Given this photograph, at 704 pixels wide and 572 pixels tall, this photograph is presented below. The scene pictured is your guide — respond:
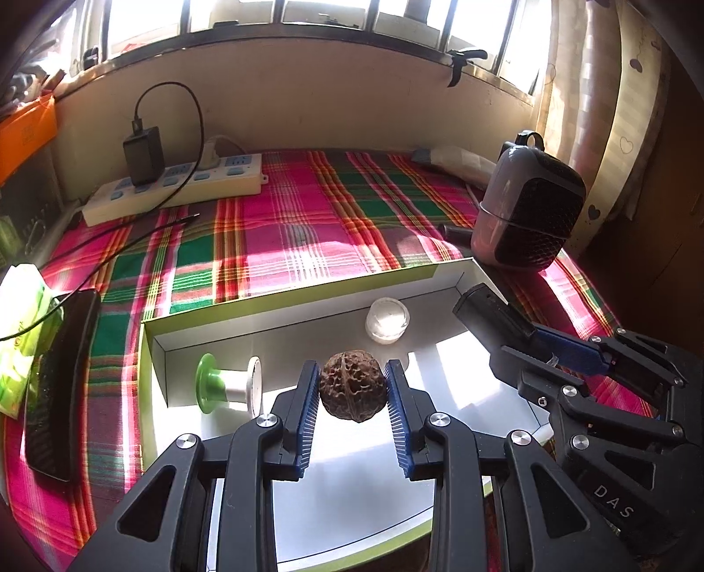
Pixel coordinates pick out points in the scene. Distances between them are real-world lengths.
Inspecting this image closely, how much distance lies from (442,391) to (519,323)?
0.071 meters

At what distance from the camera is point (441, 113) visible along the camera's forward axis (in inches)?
15.42

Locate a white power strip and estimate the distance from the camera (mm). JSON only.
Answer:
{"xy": [180, 197], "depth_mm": 249}

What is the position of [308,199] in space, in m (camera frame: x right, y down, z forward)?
(-0.049, -0.113, 0.290)

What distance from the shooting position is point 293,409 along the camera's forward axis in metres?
0.084

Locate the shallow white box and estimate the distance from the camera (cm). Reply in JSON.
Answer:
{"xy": [308, 304], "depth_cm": 17.0}

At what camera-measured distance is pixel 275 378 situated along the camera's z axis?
0.153m

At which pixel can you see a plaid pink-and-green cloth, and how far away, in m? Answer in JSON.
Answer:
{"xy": [286, 238], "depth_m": 0.236}

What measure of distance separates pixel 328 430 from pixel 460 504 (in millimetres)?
106

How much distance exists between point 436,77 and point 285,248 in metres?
0.407

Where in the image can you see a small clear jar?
(387,320)

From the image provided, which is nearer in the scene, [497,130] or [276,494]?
[276,494]

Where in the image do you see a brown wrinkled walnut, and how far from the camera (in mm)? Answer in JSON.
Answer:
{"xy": [351, 385], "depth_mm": 103}

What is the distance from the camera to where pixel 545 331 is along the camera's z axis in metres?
0.123

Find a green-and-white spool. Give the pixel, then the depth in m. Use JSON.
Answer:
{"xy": [229, 387], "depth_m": 0.121}

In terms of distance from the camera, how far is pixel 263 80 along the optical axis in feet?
0.921

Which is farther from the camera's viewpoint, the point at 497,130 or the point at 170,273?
the point at 497,130

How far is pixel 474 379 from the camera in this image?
17.3cm

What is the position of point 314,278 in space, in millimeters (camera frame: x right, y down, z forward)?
(-29, -16, 211)

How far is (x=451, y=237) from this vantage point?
275 millimetres

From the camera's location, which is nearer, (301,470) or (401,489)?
(301,470)

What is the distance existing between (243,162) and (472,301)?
0.301 m

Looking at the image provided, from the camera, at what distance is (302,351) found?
16.8 cm
